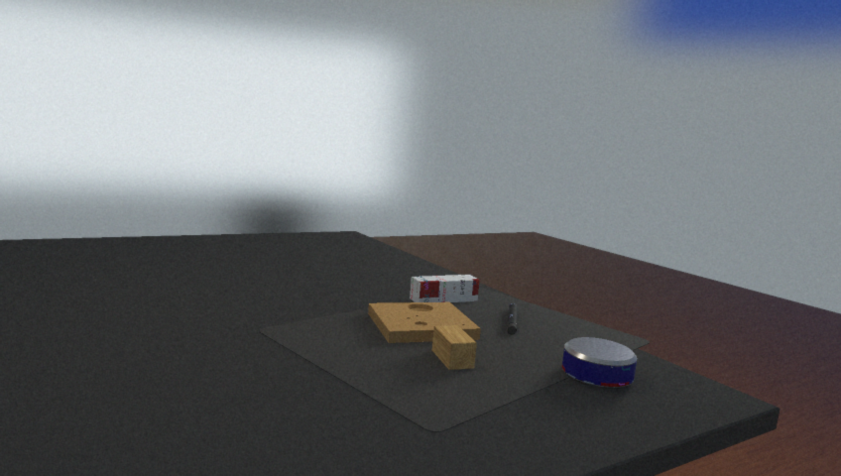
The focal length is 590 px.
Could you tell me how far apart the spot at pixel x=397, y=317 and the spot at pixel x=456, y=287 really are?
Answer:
17.9cm
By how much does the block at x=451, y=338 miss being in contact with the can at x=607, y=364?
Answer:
10.9cm
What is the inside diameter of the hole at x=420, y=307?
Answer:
3.9cm
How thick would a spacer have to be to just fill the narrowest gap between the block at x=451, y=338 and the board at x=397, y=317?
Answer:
3.2cm
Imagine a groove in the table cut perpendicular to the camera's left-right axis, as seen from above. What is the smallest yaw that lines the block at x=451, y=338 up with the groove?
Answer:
19°
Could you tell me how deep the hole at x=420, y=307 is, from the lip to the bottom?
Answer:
0.7cm
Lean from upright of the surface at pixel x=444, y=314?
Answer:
90°
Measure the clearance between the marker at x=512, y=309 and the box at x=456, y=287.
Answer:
6.1cm
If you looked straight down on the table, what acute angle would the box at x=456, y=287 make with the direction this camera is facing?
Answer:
64°
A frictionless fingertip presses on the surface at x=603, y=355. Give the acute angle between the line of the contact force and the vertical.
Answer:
1°
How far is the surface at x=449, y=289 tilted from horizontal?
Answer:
90°
